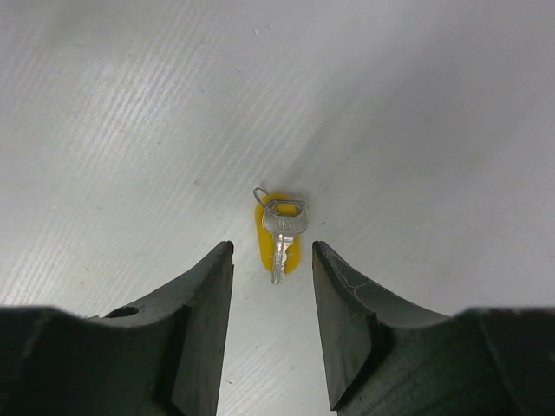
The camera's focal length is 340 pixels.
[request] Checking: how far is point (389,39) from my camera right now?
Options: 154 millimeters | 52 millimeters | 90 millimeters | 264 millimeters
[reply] 154 millimeters
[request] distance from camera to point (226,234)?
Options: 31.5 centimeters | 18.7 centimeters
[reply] 18.7 centimeters
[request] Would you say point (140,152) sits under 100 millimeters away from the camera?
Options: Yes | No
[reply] No
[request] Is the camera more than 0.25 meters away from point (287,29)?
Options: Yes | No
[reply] No
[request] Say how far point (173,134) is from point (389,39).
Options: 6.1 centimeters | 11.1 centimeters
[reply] 11.1 centimeters
